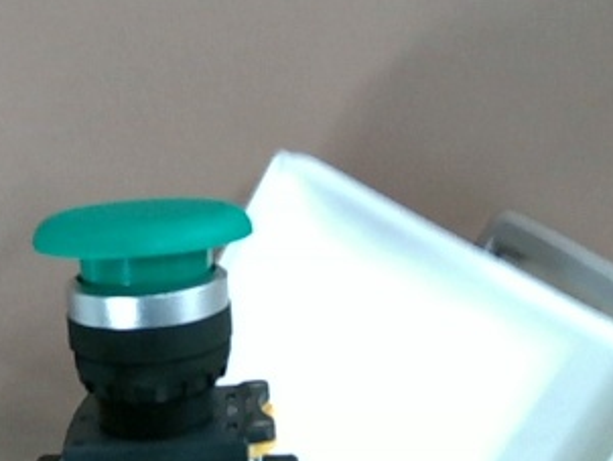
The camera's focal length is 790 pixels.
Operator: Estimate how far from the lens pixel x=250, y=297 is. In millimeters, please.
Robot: 347
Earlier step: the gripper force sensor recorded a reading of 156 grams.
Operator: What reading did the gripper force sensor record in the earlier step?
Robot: 156 grams
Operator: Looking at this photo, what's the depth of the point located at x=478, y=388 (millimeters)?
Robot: 337
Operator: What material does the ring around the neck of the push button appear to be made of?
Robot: The ring appears to be made of silver-coloured metal.
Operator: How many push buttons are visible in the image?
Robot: There is one push button visible.
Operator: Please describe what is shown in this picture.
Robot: A green mushroom-shaped push button with a metallic ring and a black base stands in front of a brightly lit white object against a brownish-grey background.
